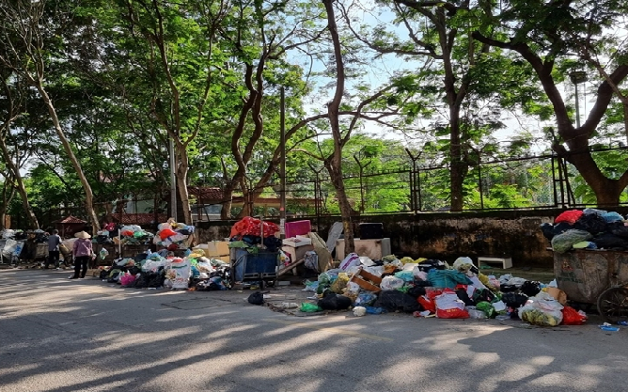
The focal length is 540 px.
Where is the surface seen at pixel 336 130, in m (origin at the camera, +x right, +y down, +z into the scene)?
(0.54, -1.64, 13.54)

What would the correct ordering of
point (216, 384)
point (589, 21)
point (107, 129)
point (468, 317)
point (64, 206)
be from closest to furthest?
point (216, 384) → point (468, 317) → point (589, 21) → point (107, 129) → point (64, 206)

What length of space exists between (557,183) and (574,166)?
130 cm

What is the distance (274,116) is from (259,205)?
8.52 m

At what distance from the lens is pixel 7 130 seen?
984 inches

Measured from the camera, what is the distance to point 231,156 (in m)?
29.0

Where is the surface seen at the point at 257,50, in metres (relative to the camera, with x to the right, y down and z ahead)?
(-2.06, -5.26, 19.51)

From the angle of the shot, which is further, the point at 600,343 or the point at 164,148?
the point at 164,148

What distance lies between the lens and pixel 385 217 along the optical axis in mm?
15730

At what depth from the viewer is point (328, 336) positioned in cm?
688

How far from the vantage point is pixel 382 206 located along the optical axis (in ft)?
96.7

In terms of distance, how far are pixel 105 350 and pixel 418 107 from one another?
15.4 metres

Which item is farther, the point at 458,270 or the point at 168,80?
the point at 168,80

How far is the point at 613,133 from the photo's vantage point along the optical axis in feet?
55.9

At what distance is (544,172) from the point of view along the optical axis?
49.9ft

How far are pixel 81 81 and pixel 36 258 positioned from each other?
8179 millimetres

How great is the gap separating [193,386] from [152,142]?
2395cm

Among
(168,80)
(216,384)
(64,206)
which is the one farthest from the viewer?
(64,206)

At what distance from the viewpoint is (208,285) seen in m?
12.4

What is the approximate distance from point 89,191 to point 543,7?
17697 millimetres

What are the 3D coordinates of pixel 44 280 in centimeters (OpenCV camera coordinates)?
(-779, 245, 1534)

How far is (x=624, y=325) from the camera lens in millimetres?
7433

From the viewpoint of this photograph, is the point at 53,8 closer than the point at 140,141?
Yes
